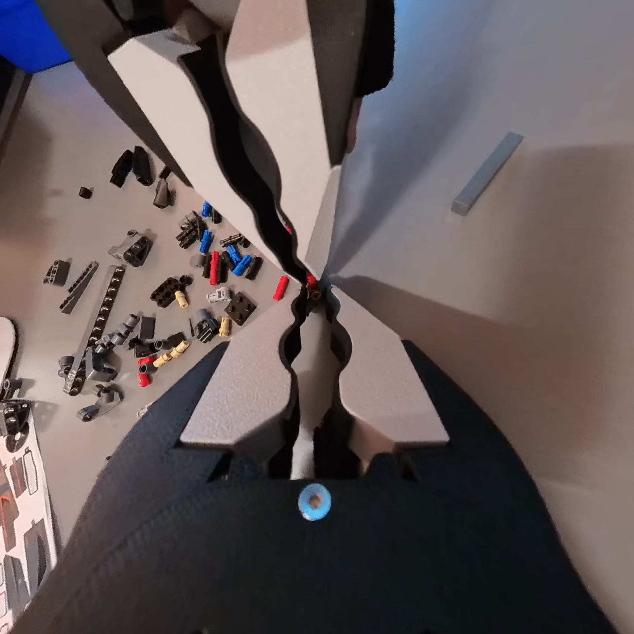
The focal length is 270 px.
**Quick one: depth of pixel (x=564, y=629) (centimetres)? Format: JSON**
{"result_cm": 3.6}

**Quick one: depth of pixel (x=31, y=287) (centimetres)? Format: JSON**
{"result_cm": 25.0}

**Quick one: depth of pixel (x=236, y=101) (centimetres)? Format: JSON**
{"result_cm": 7.7}

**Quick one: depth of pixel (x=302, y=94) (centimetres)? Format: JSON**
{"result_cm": 7.1}

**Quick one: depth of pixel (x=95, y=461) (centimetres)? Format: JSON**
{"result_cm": 18.5}

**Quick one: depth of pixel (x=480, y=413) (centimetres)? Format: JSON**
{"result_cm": 6.9}

